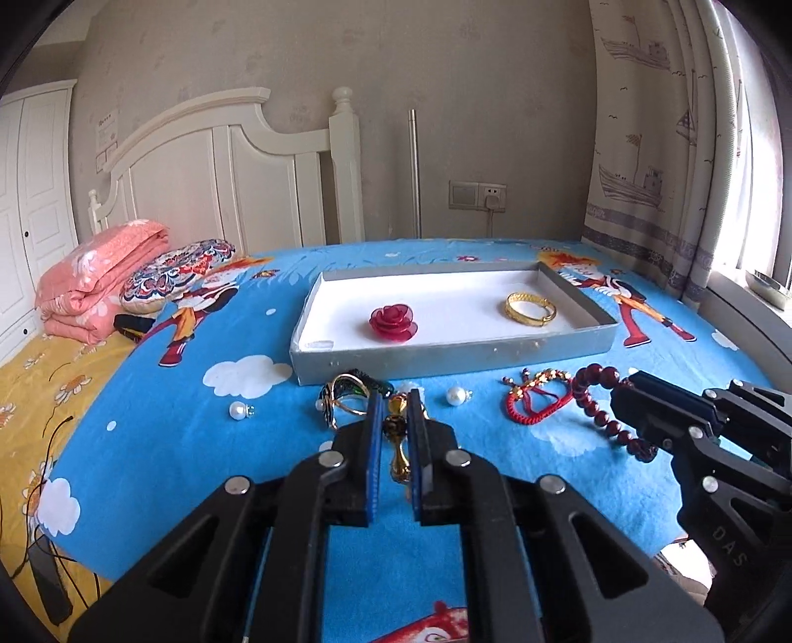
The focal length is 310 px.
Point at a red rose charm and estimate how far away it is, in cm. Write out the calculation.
Location: (391, 322)
Edges: (374, 330), (412, 318)
Size in the image = sqrt((412 - 374)**2 + (330 - 318)**2) = 40 px
True size ~ 3.7 cm
Depth = focal length * true size / size in the image = 310 * 3.7 / 40 = 28.7 cm
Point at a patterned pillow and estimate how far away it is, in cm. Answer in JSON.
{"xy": [172, 273], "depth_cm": 60.0}
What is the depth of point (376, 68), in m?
0.69
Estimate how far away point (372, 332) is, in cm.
29.7
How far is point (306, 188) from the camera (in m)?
0.86
